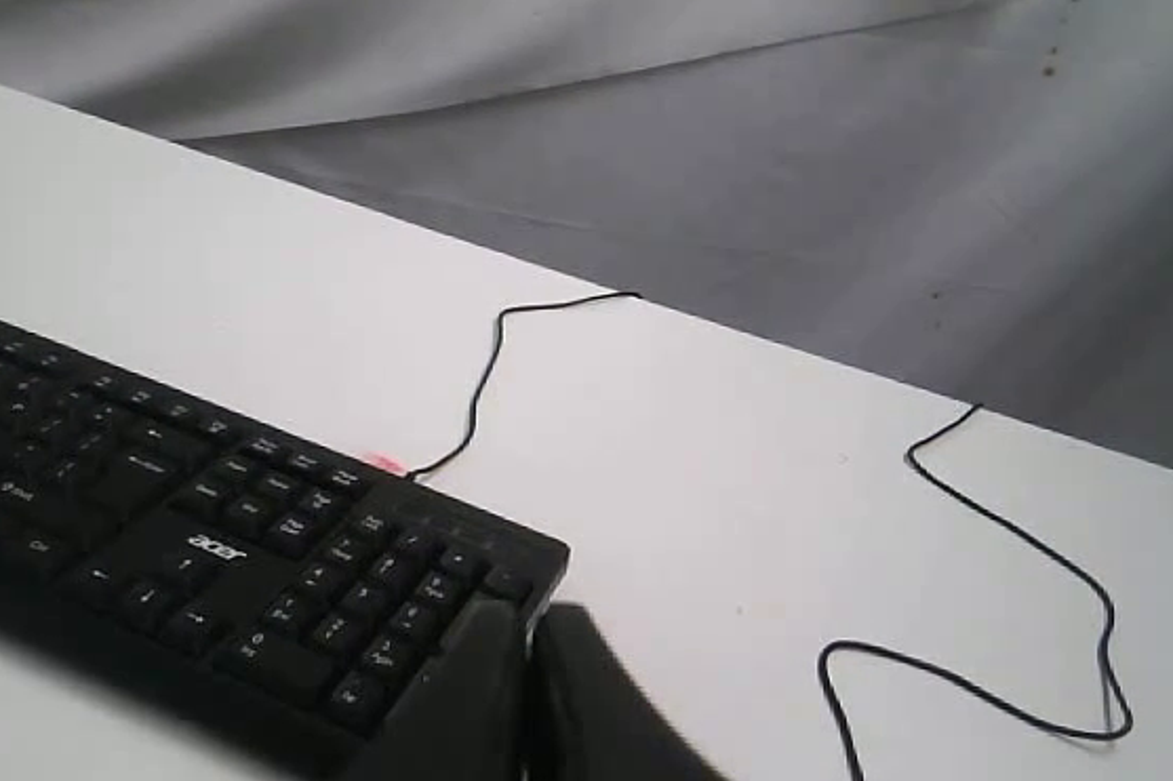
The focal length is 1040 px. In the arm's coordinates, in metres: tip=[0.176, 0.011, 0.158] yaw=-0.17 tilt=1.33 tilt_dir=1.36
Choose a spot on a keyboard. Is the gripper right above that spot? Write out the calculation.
Keyboard: pixel (251, 577)
Going straight down, the gripper lands: below the image
Error right in the image ≈ -0.064 m
Error up in the image ≈ 0.197 m
Image right, in the arm's axes = (cos(yaw), sin(yaw)) = (cos(-0.17), sin(-0.17)) = (0.986, -0.169)
Image up, in the arm's axes = (-sin(yaw), cos(yaw)) = (0.169, 0.986)
Move = error right · image right + error up · image up = -0.064 · (0.986, -0.169) + 0.197 · (0.169, 0.986) = (-0.030, 0.205) m
Target = tip + move = (0.176, 0.011) + (-0.030, 0.205) = (0.146, 0.216) m
Length of the move = √((-0.030)² + 0.205²) = 0.207 m
Lined up (within 0.02 m)? 0.207 ≥ 0.02, so no
